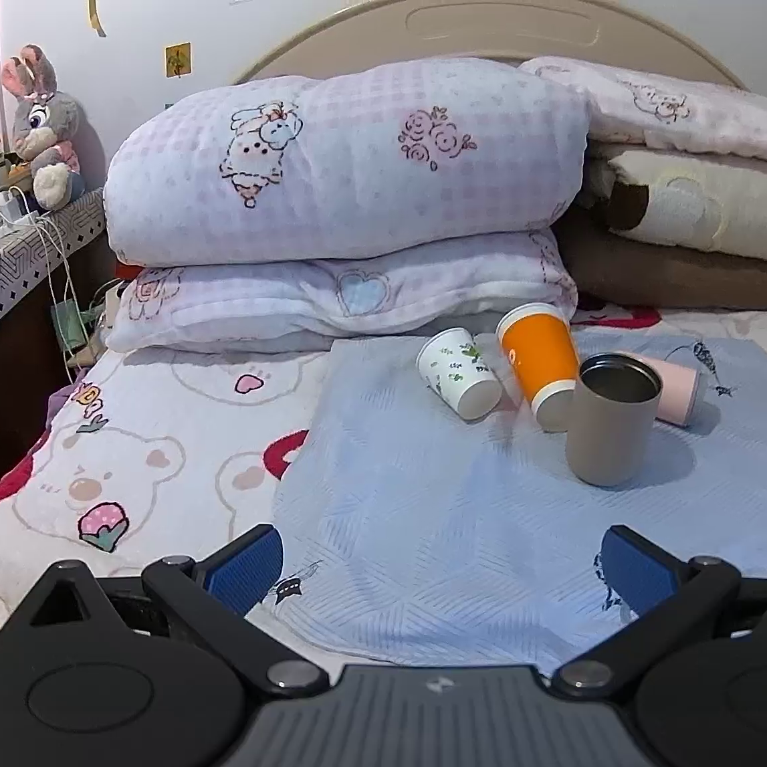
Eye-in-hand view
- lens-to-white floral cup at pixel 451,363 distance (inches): 20
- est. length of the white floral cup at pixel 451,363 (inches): 4
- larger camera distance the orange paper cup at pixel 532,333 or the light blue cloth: orange paper cup
